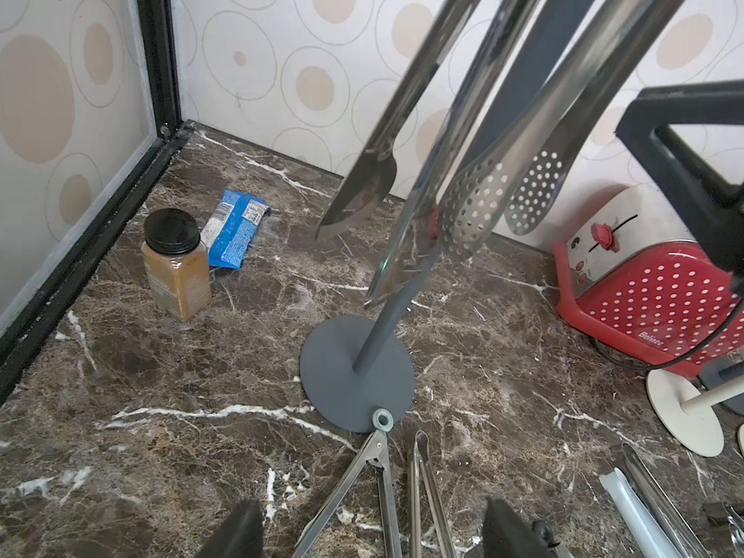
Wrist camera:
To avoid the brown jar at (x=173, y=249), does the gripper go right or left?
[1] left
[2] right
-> [2]
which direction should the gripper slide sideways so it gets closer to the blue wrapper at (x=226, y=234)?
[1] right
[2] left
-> [2]
